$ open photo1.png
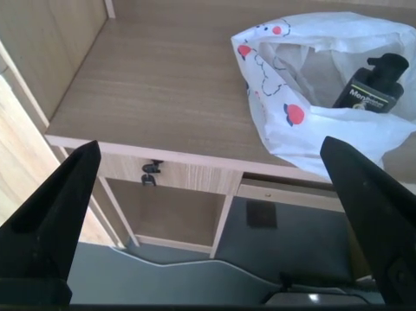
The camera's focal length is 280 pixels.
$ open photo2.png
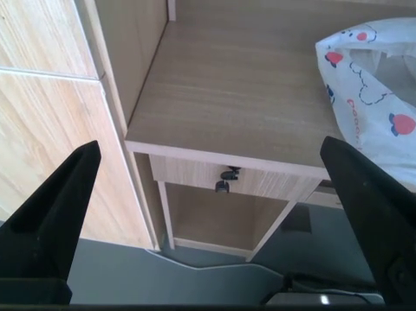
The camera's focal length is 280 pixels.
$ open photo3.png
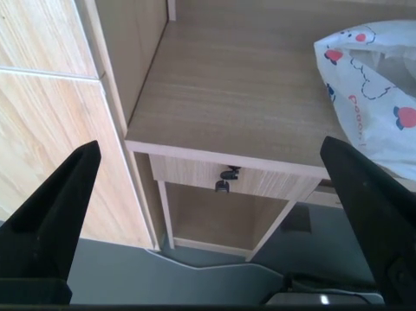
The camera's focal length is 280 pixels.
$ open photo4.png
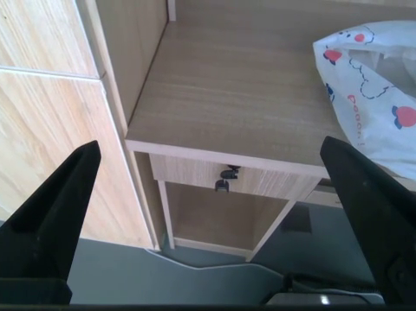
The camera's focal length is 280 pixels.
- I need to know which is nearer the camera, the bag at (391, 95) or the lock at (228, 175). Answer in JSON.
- {"estimate": "bag"}
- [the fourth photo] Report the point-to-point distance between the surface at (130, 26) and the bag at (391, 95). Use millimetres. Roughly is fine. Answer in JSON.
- {"estimate_mm": 357}
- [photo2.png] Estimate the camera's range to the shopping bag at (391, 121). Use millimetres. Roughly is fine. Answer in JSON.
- {"estimate_mm": 377}
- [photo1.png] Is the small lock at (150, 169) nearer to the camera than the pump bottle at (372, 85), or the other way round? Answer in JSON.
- {"estimate": "pump bottle"}
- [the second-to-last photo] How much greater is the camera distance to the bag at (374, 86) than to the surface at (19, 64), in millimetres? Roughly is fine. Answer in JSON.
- {"estimate_mm": 59}
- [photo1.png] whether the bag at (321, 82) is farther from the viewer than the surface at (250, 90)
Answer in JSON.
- {"estimate": true}
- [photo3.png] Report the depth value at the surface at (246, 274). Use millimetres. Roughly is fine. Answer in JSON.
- {"estimate_mm": 1018}
